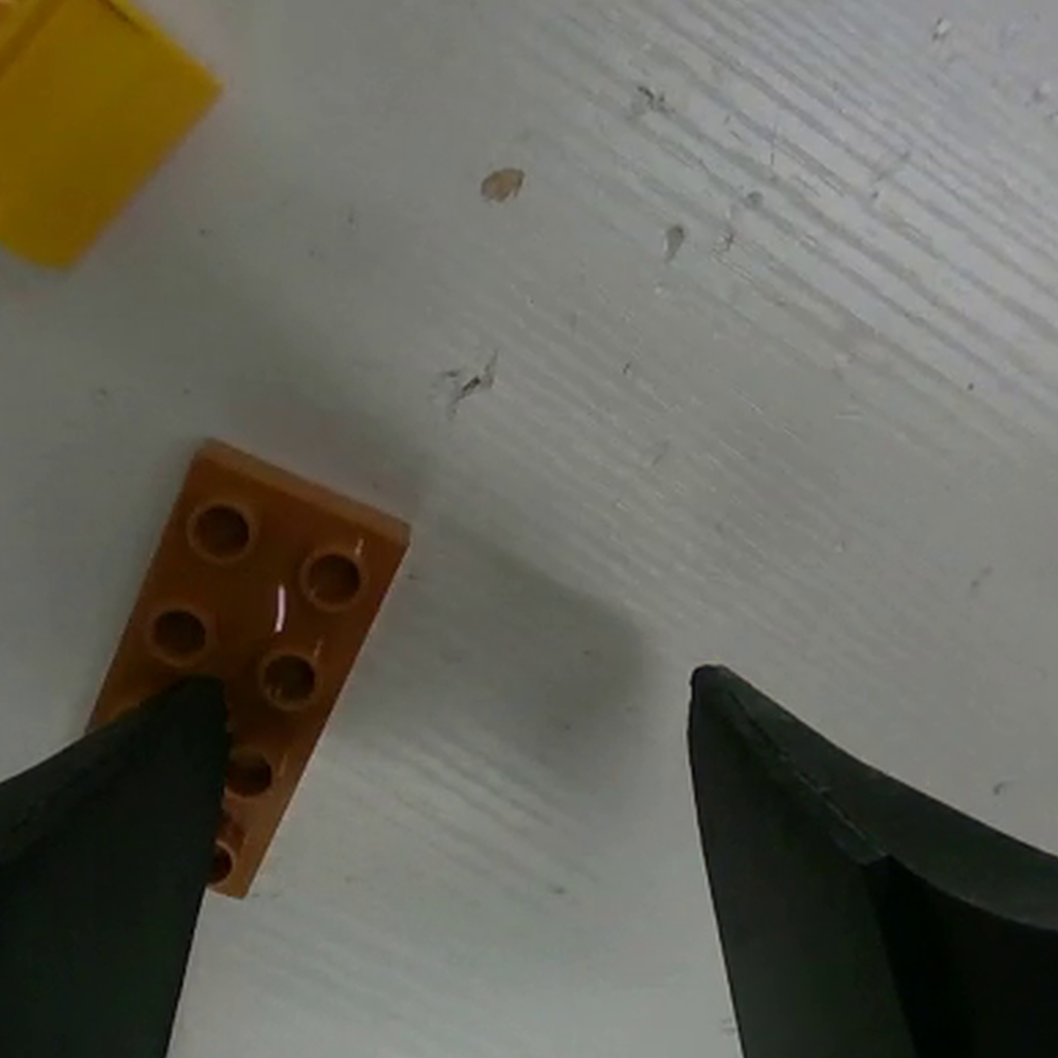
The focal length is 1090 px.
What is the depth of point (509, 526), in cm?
15.8
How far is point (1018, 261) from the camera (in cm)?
15.0
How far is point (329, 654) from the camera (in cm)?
15.2
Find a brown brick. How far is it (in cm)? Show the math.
Location: (241, 643)
Edges: (126, 626), (329, 715)
Size in pixels = √((329 − 126)² + (715 − 626)²) = 222 px
True size ≈ 3.1 cm
Depth = focal length × true size ÷ size in pixels = 1090 × 3.1 ÷ 222 = 15.2 cm
